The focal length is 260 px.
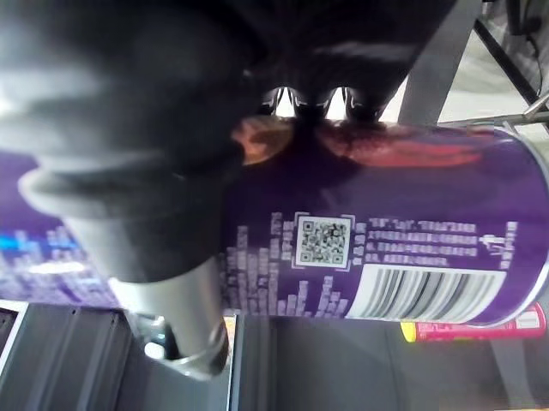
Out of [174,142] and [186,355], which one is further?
[186,355]

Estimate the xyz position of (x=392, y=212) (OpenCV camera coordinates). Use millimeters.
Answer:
(36, -1, 74)

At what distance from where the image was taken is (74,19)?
31mm

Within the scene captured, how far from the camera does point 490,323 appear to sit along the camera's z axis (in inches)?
3.49

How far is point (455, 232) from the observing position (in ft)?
0.24

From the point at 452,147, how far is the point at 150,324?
0.10 metres

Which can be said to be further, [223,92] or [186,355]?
[186,355]

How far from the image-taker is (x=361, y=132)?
0.08 m

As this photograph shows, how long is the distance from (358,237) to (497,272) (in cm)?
4.3

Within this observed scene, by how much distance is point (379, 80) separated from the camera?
0.233 ft

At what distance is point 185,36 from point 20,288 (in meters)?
0.09

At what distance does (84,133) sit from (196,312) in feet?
0.15

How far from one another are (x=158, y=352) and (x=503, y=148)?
4.65 inches

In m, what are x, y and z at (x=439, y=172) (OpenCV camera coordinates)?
(0.051, -0.013, 0.076)

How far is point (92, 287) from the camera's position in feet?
0.26

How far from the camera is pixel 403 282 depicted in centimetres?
7.8

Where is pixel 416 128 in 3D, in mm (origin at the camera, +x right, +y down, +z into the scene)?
(49, -29, 86)

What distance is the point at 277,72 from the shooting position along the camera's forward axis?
0.06 meters

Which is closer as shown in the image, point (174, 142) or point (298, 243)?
point (174, 142)

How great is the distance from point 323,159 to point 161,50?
5.2cm

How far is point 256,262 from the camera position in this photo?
76 millimetres
